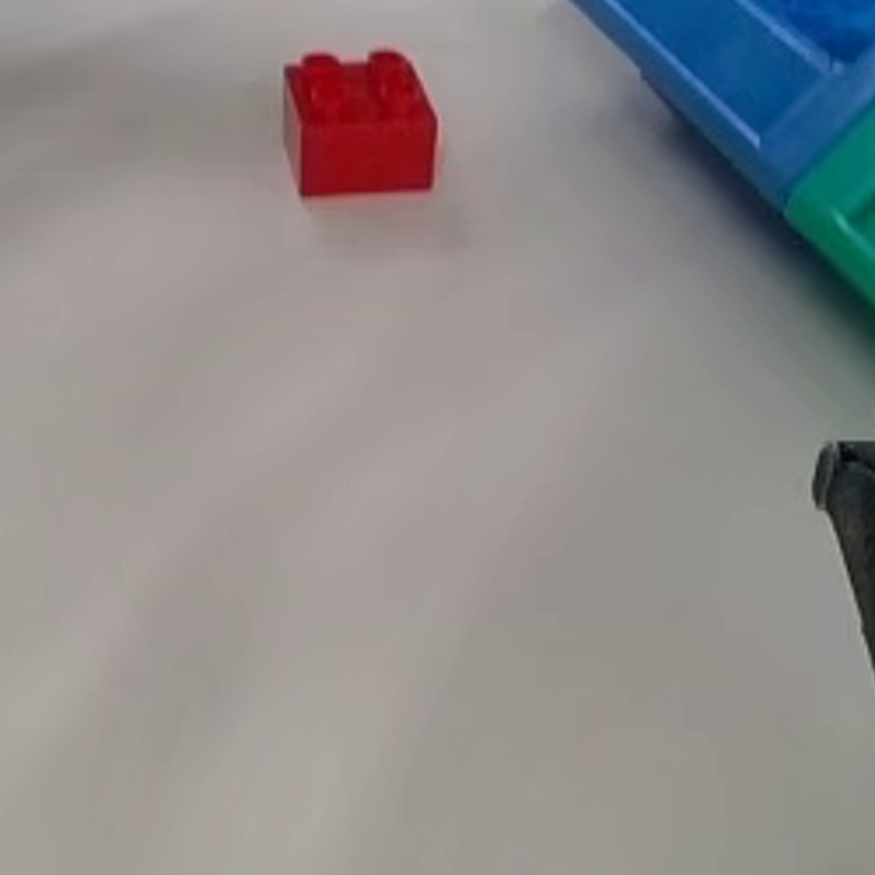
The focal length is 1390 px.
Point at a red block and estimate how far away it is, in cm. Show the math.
Pixel: (362, 120)
Opposite edges: (290, 127), (436, 120)
Size in the image = sqrt((436 - 290)^2 + (127 - 120)^2) = 146 px
Physical size: about 3.3 cm
Depth = focal length * physical size / size in the image = 1390 * 3.3 / 146 = 31.4 cm
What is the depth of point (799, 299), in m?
0.286
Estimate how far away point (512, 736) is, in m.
0.203
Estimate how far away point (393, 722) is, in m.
0.205
